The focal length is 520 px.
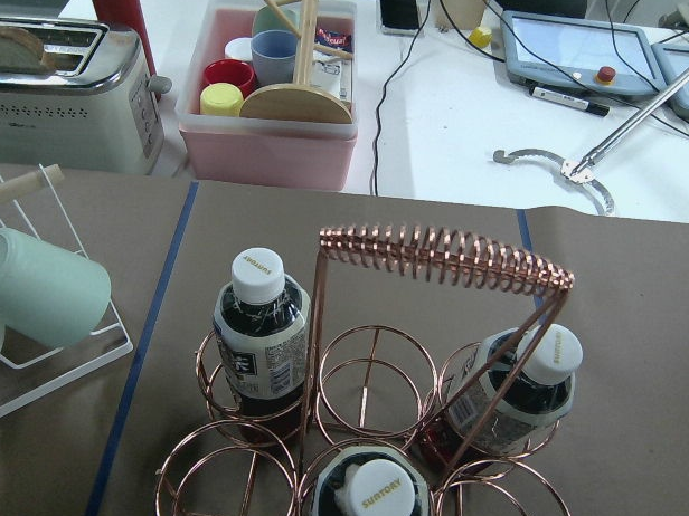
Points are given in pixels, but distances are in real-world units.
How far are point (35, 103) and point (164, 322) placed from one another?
0.316 m

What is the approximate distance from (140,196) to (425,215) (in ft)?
1.108

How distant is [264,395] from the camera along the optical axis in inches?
14.05

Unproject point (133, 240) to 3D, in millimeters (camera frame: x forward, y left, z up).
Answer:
(569, 231, 19)

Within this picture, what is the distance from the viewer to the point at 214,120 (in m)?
0.671

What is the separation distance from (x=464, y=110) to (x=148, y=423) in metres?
0.733

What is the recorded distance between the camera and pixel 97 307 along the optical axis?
39.8 centimetres

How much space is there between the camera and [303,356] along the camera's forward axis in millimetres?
352

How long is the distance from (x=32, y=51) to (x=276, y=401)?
505 mm

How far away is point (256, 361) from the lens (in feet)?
1.059

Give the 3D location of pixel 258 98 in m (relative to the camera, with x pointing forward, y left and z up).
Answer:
(0.651, 0.107, 0.199)

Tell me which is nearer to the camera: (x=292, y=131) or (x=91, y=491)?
(x=91, y=491)

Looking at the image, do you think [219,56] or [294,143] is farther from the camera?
[219,56]

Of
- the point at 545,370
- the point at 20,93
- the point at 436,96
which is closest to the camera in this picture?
the point at 545,370

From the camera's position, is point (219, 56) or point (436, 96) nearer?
point (219, 56)

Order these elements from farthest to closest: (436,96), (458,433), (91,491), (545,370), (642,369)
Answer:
(436,96), (642,369), (91,491), (458,433), (545,370)

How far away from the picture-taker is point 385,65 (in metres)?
0.988

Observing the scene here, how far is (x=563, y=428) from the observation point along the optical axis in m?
0.477

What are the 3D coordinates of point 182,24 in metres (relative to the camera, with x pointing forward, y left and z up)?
(1.007, 0.312, 0.453)

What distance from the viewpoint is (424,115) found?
35.70 inches

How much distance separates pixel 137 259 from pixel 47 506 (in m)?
0.246

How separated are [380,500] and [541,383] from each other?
11.9cm

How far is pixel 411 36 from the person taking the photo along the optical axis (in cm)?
105.5
